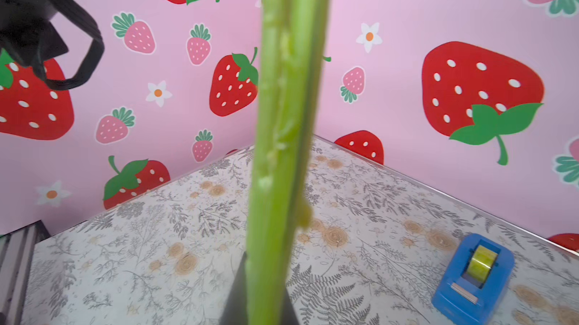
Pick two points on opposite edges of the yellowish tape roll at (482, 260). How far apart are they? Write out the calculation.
Real size ≈ 4.1 cm
Edge pixels: (473, 278), (488, 249)
Size in pixels = √((488 − 473)² + (278 − 249)²) = 33 px
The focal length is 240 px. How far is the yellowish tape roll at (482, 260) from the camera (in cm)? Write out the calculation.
Depth = focal length × real size ÷ size in pixels = 240 × 4.1 ÷ 33 = 29.8 cm
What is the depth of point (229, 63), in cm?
70.6
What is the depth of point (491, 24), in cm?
39.3
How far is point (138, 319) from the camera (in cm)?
34.9
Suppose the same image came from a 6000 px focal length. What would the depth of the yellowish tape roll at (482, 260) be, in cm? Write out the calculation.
Depth = focal length × real size ÷ size in pixels = 6000 × 4.1 ÷ 33 = 745.5 cm
